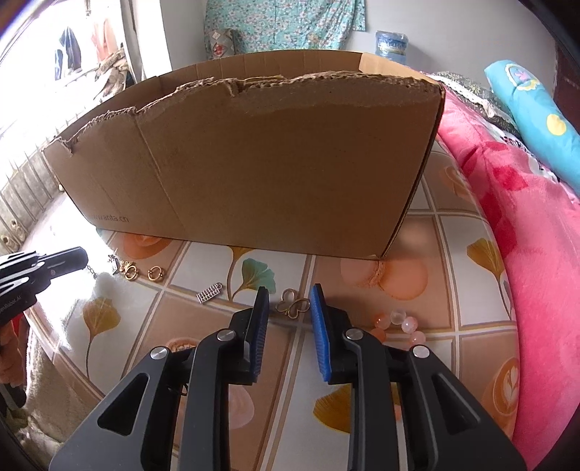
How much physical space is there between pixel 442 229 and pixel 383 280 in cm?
7.0

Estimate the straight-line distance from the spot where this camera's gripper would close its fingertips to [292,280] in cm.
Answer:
1.4

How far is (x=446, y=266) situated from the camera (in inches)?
4.93

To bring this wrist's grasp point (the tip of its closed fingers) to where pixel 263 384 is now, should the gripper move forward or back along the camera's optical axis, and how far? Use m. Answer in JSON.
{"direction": "back", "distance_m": 0.030}

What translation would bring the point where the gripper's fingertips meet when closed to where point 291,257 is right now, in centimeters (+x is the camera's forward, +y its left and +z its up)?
(2.0, -0.2, 2.5)

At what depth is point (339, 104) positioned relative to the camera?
6.9 centimetres

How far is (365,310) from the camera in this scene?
0.399 feet

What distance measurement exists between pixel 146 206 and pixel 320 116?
0.429 ft

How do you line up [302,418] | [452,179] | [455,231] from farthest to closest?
[452,179], [455,231], [302,418]

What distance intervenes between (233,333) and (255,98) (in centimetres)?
9.1

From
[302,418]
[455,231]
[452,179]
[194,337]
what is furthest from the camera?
[452,179]

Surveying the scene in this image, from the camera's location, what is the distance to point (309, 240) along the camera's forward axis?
0.448 ft

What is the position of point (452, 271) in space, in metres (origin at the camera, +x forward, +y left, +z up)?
(0.122, -0.113, -0.022)

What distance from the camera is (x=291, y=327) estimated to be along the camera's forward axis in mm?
119

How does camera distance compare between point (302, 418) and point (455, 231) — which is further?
point (455, 231)

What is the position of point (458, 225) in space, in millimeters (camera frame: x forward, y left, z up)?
(142, -139, 11)

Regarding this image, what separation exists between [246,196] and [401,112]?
8.5cm

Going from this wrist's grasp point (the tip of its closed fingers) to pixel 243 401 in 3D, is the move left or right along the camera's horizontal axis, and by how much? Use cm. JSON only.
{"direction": "left", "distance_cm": 2.4}

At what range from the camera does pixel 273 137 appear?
0.278ft

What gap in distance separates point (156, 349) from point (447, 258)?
0.585ft

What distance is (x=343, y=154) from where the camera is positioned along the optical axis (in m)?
0.086

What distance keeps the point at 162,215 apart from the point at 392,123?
0.492ft

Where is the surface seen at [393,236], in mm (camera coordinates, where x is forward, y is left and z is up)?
(121, -62, 2)

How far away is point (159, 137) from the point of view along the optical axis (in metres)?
0.089

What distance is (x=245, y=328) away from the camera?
0.088 m

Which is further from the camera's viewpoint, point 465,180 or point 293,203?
point 465,180
